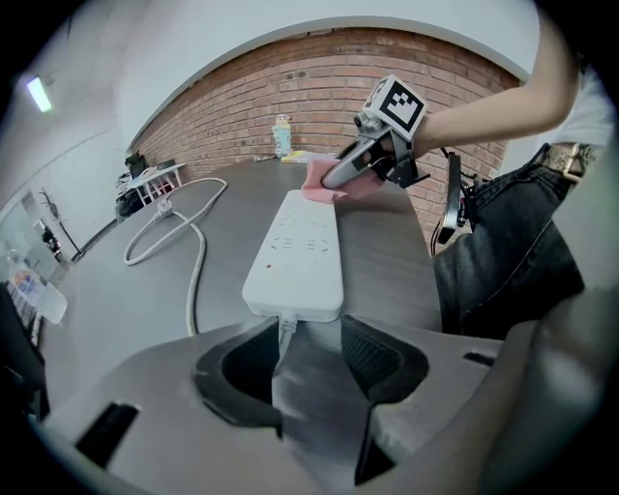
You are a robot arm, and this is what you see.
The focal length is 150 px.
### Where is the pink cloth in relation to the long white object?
The pink cloth is at the far end of the long white object, held against it by a gripper.

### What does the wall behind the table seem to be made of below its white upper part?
Brick

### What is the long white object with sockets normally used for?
Powering several electrical devices

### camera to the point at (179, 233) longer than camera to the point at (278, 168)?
no

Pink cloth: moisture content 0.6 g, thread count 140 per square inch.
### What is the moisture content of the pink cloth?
The moisture content of the pink cloth is 0.6 g.

